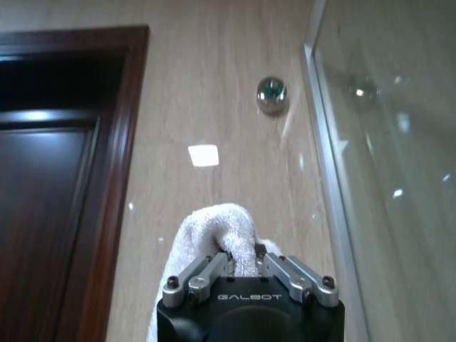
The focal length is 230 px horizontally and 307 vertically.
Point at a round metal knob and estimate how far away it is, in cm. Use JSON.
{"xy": [271, 96], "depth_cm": 65.1}
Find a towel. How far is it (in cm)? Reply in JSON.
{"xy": [213, 228], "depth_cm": 18.3}
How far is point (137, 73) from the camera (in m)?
0.718
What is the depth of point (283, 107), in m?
0.658
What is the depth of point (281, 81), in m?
0.665
